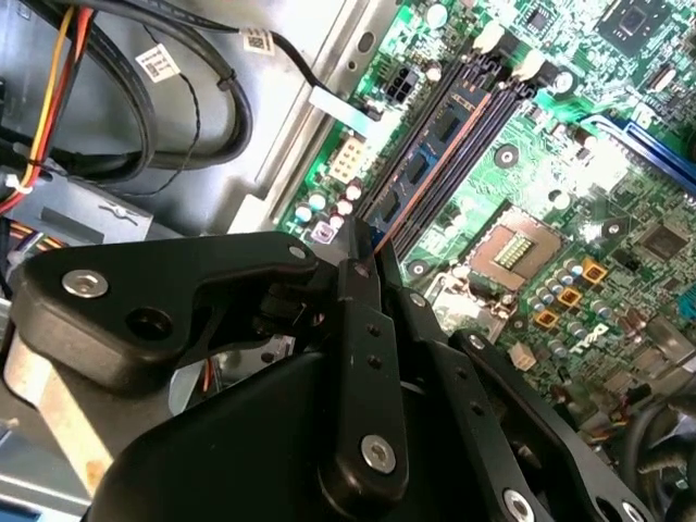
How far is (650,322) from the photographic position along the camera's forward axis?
256mm

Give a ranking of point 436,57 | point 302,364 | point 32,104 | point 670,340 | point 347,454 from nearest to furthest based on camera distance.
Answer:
point 347,454 → point 302,364 → point 436,57 → point 32,104 → point 670,340

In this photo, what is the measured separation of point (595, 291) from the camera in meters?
0.248

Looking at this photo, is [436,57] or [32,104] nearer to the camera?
[436,57]

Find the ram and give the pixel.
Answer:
[419, 170]

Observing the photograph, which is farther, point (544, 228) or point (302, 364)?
point (544, 228)

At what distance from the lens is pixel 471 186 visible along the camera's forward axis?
218mm

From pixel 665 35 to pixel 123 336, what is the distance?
0.766 feet

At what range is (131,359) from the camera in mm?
63

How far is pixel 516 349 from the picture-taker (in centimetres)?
26.5

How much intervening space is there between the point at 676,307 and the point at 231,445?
0.285 metres

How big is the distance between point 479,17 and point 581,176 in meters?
0.093

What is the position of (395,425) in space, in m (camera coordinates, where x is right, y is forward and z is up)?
(0.008, 0.070, -0.027)

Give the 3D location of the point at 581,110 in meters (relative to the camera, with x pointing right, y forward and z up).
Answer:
(0.109, 0.198, 0.070)

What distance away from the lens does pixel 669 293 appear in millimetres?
248

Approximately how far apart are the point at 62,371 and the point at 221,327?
0.122ft

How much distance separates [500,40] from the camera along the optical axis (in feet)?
0.553

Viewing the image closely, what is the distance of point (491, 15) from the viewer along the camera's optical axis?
0.180m
